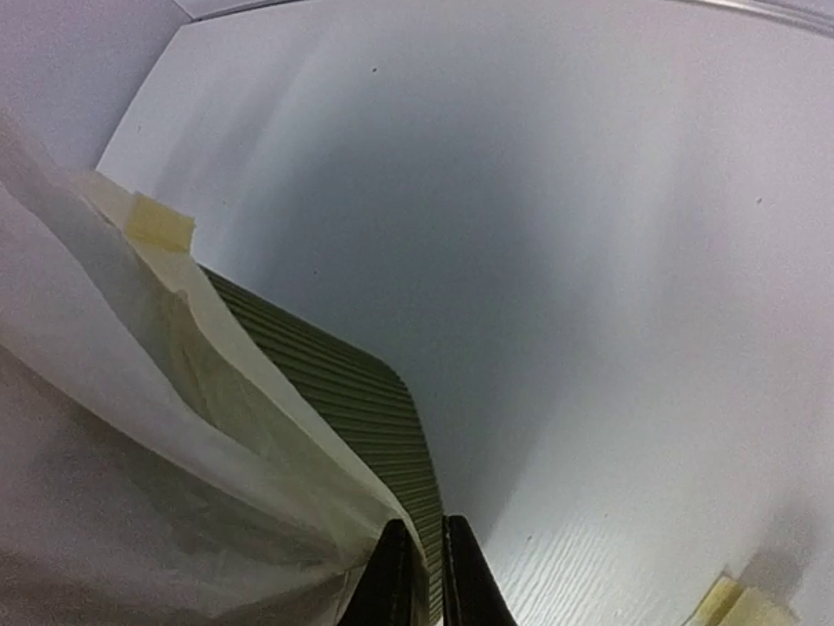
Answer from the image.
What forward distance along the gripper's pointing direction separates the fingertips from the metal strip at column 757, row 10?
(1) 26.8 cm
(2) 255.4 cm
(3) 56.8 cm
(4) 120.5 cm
1
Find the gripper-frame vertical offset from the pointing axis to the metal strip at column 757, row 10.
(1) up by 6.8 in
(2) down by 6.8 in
1
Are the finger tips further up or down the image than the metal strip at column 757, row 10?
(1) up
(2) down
2
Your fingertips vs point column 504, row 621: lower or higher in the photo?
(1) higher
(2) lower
1
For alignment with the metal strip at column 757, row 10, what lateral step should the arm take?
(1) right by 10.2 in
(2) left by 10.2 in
1
